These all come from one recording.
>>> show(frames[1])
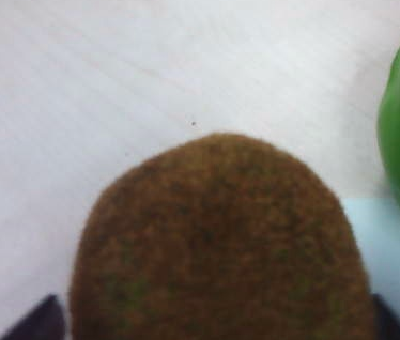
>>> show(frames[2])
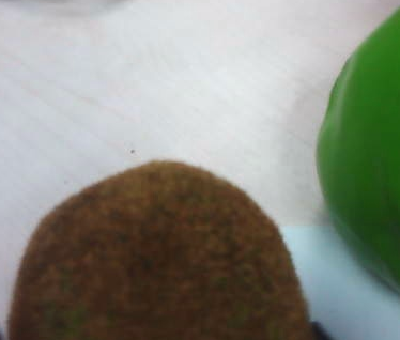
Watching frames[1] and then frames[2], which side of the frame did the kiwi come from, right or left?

right

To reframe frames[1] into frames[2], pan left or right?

right

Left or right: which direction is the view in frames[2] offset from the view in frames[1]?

right

